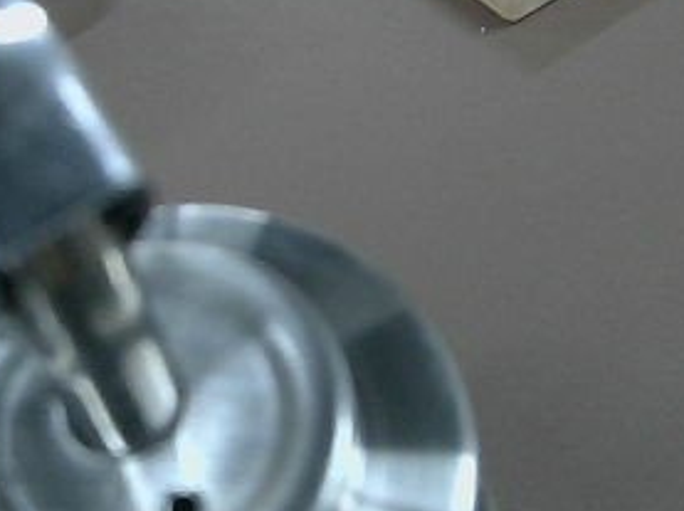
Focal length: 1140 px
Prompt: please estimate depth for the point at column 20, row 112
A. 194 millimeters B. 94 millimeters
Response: B.

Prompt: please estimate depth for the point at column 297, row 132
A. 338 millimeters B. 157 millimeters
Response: A.

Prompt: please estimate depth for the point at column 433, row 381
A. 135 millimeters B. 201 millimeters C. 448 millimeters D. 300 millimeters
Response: A.

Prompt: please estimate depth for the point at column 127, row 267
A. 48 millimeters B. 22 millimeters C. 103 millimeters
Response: C.

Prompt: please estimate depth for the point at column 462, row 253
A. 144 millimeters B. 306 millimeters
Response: B.

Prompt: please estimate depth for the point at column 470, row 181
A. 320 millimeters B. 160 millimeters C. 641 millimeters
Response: A.

